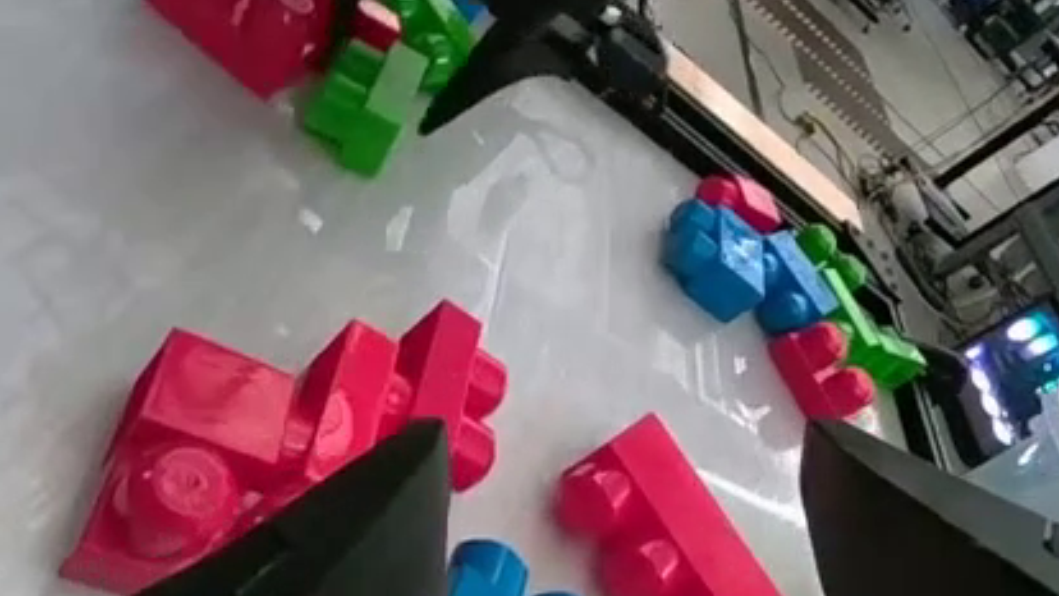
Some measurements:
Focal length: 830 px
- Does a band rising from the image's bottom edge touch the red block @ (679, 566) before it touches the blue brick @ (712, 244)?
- yes
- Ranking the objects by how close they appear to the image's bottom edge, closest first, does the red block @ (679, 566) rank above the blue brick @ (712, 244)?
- yes
